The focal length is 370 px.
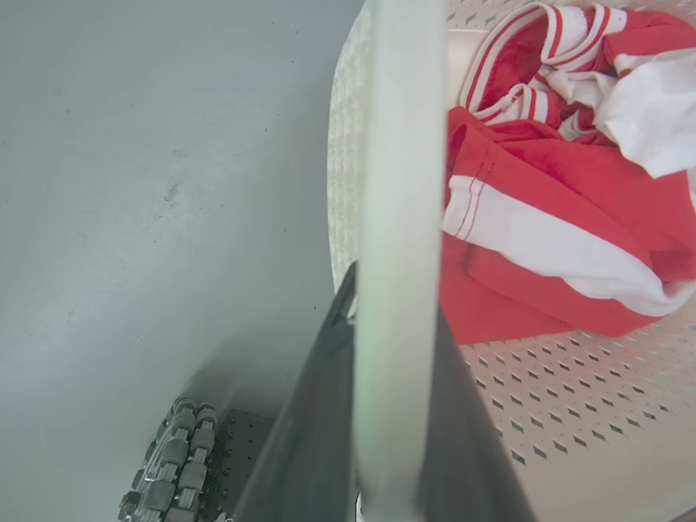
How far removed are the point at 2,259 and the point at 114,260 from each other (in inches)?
4.15

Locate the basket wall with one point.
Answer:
(594, 408)

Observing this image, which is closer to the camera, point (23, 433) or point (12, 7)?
point (12, 7)

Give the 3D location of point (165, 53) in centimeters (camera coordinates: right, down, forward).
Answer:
(-18.1, -20.7, 38.0)

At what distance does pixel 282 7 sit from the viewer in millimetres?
373

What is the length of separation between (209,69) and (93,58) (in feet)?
0.350

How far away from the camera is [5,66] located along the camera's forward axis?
0.368 metres

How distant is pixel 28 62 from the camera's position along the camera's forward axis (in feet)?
1.211

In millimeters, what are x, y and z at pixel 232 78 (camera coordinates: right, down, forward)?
(-119, -190, 391)

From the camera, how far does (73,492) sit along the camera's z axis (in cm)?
47.5

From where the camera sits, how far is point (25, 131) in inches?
15.14

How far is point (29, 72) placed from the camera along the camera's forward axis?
1.219 ft

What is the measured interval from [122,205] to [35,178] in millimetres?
84

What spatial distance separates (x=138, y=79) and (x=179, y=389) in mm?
345

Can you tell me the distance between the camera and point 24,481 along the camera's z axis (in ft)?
1.527

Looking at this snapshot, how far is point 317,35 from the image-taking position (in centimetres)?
37.1
